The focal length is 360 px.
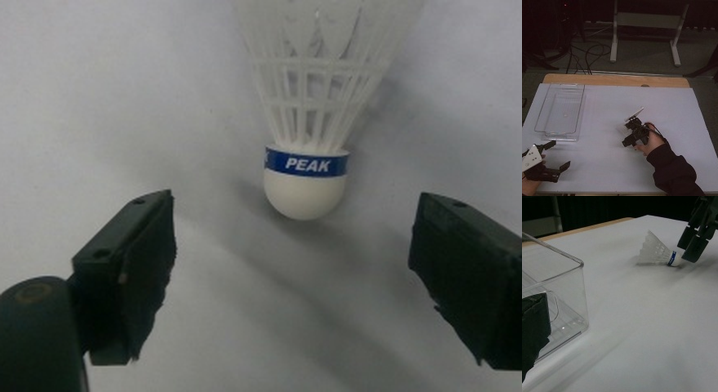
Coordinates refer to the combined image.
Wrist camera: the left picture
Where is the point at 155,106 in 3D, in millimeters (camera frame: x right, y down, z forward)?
(-38, -32, 129)

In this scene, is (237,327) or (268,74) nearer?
(268,74)

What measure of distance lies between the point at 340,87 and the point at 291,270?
0.217 ft

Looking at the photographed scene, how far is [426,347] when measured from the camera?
12.5cm

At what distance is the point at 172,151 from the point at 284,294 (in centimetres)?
6.6

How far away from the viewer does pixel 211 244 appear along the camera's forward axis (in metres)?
0.129

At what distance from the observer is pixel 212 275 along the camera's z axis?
129 millimetres

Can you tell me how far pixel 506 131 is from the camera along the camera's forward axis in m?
0.121

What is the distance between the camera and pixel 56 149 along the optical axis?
0.132 metres

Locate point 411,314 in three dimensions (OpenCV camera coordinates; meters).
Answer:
(0.053, 0.042, 0.125)

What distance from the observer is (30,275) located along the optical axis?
134 mm

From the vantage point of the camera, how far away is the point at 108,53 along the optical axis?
12.9 centimetres

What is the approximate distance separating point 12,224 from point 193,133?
0.079 metres

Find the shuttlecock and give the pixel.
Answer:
(307, 106)

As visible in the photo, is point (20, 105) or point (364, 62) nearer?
point (364, 62)

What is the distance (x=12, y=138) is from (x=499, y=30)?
179 millimetres

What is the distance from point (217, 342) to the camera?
0.427 ft

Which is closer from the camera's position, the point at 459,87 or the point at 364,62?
the point at 364,62
